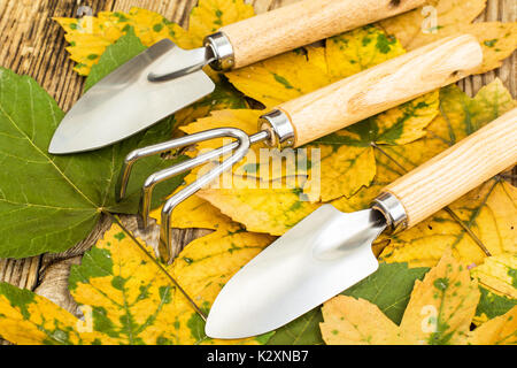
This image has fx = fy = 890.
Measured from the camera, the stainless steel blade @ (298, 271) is 48.1 centimeters away.
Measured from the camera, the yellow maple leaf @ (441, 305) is 46.5 centimeters away.
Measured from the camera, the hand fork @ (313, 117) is 50.6 centimeters away.
